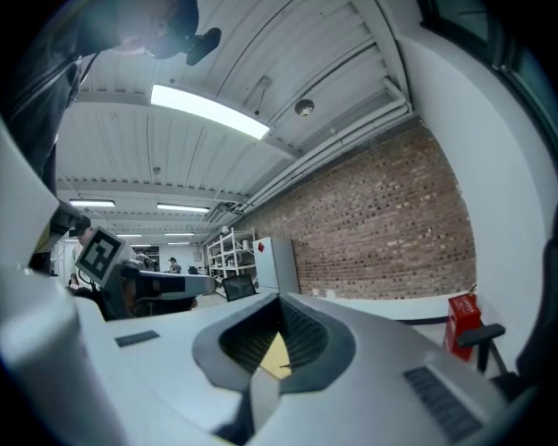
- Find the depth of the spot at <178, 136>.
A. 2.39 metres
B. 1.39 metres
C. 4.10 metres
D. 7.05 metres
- B
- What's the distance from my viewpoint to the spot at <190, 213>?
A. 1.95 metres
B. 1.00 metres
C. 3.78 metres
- C
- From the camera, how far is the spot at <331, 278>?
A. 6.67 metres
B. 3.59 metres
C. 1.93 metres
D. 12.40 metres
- C
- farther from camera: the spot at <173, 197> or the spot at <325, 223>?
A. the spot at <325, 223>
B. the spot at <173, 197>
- B
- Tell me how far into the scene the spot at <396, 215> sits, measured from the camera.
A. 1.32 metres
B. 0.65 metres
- A
